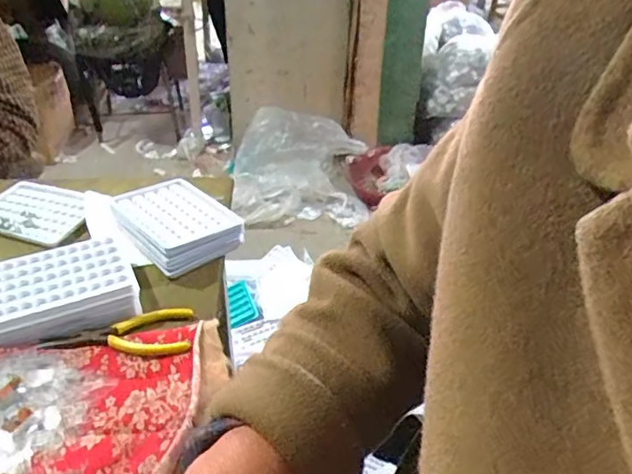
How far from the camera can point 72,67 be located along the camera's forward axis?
2.46m

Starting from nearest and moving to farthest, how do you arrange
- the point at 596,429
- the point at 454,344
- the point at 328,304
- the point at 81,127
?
the point at 596,429 → the point at 454,344 → the point at 328,304 → the point at 81,127

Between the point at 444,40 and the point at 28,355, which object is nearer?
the point at 28,355

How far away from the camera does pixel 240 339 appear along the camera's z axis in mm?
966

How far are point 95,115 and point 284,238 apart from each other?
1.19 m

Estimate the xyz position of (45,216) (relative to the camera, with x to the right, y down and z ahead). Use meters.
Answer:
(-0.304, -0.023, 0.603)

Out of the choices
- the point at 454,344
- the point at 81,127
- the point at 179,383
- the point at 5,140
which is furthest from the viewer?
the point at 81,127

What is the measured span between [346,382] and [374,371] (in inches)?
0.83

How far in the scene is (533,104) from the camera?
0.20 meters

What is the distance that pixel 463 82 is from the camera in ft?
6.58

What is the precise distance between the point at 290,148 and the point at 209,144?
1.594 ft

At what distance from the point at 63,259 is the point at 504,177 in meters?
0.43

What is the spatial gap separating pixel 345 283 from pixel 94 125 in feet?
7.71

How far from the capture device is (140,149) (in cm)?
236.3

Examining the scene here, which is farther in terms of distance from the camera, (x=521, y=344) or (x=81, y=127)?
(x=81, y=127)

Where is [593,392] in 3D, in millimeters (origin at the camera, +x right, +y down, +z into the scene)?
(83, 47, 171)

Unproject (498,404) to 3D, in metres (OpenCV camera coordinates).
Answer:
(0.057, 0.052, 0.176)

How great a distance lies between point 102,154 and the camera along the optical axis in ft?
7.20

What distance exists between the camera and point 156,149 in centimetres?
236.8

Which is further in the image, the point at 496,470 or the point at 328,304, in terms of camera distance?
the point at 328,304

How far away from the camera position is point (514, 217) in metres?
0.19

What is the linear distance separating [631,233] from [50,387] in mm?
402

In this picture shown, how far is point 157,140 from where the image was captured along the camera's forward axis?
2398mm
